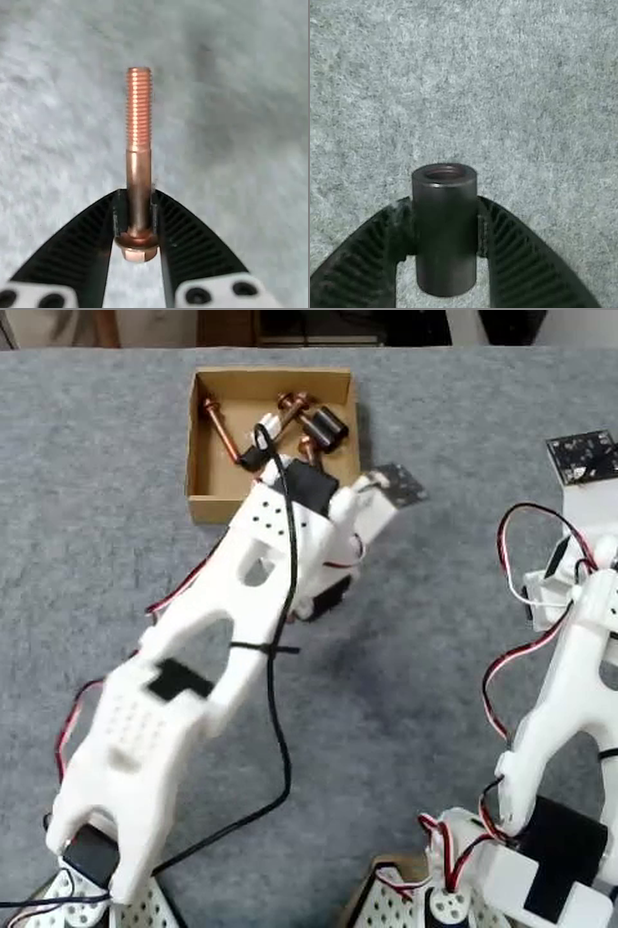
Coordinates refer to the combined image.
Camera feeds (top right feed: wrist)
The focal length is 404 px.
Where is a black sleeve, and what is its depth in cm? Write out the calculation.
Location: (445, 244)
Opposite edges: (445, 162), (445, 296)
Size in pixels = 296 - 162 = 134 px
True size: about 4.4 cm
Depth = focal length * true size / size in pixels = 404 * 4.4 / 134 = 13.3 cm
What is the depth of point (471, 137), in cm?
21.1
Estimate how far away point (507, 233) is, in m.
0.119
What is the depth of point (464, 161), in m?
0.213
